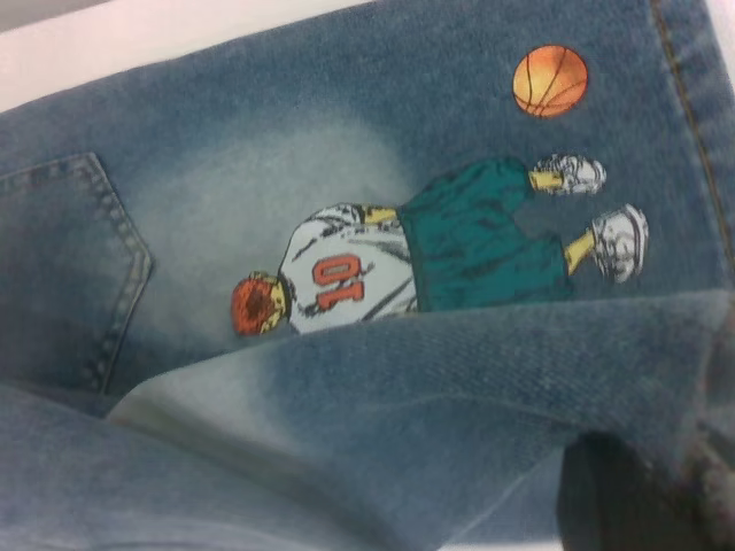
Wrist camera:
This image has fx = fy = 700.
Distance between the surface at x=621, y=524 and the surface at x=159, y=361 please 25.5 cm
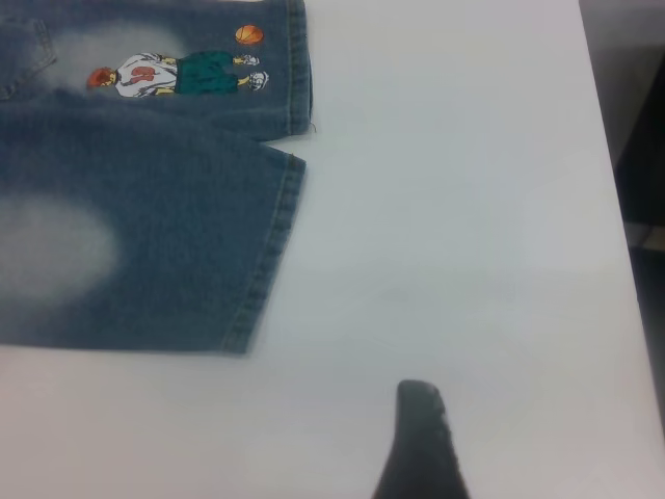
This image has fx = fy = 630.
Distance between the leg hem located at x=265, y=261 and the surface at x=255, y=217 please 4.0 cm
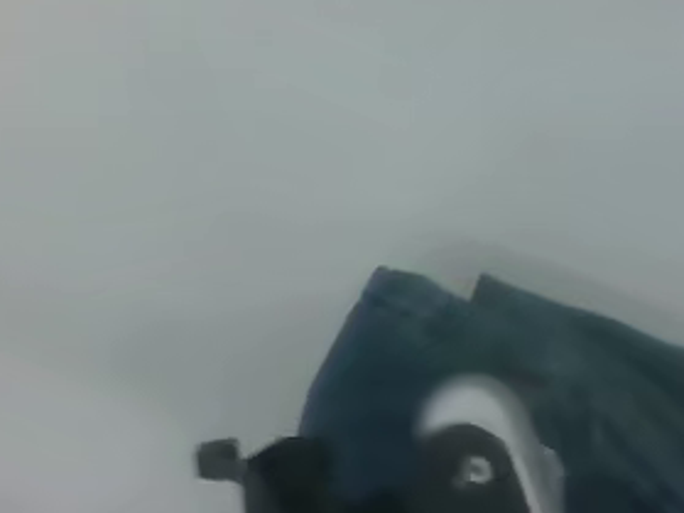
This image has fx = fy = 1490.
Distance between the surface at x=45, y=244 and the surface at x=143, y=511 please 12.2 cm
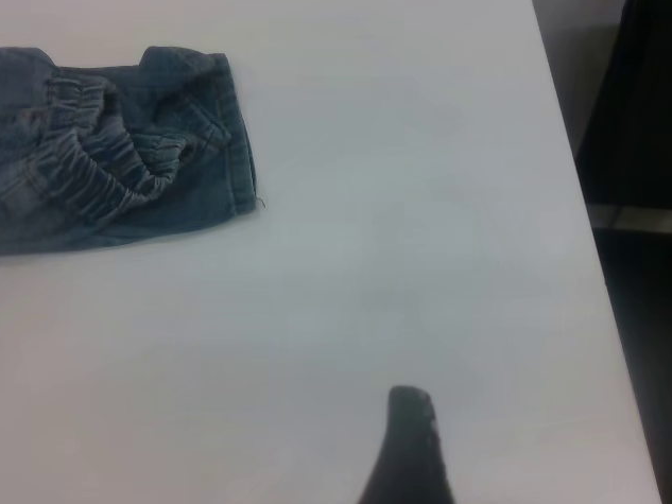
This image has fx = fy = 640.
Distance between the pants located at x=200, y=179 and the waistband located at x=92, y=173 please 8.7 cm
